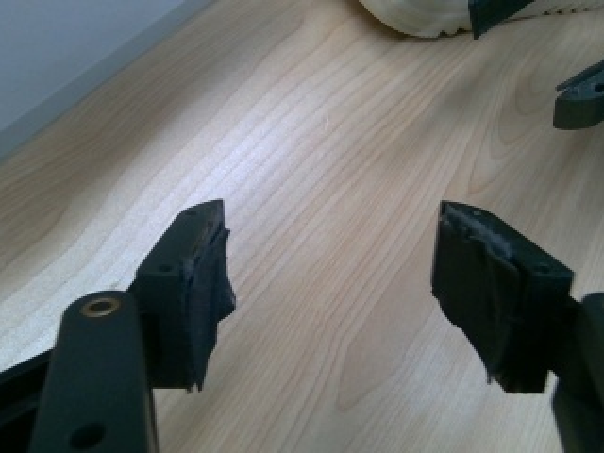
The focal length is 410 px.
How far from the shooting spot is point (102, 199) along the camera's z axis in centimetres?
15.7

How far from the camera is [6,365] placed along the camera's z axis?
12.9 centimetres

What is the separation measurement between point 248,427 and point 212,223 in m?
0.088

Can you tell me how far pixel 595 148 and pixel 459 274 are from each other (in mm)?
231

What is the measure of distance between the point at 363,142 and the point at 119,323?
16.3 cm

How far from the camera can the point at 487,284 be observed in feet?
0.267

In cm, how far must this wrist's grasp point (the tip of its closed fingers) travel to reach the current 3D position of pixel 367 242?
7.6

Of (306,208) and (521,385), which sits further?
(306,208)

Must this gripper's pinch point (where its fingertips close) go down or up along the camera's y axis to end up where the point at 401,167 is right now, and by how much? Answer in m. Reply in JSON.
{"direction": "up", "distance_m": 0.036}

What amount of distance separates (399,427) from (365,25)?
21.0 centimetres

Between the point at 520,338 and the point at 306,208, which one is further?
the point at 306,208

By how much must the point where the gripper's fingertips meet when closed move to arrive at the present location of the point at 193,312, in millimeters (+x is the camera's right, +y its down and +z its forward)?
(-27, 9, -38)

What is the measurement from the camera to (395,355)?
170 millimetres

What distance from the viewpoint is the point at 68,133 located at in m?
0.163

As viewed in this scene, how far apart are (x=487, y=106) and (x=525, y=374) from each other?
0.204 m

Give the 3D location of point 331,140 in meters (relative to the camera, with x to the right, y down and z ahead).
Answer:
(0.014, -0.042, 0.200)

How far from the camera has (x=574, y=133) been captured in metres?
0.258

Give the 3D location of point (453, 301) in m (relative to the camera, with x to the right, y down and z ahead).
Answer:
(0.035, 0.017, 0.095)

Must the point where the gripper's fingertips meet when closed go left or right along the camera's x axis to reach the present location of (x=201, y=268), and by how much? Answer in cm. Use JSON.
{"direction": "left", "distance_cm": 2.7}

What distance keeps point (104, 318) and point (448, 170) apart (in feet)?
0.623

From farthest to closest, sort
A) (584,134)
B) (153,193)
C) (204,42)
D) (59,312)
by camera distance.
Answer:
(584,134)
(204,42)
(153,193)
(59,312)

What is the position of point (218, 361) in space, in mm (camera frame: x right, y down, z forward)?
(-31, 49, 149)

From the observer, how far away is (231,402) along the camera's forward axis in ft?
0.476

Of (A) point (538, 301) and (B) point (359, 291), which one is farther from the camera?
(B) point (359, 291)

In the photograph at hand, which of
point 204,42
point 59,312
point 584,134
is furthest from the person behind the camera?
point 584,134

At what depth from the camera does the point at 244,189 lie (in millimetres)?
177

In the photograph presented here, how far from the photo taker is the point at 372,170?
0.201 metres
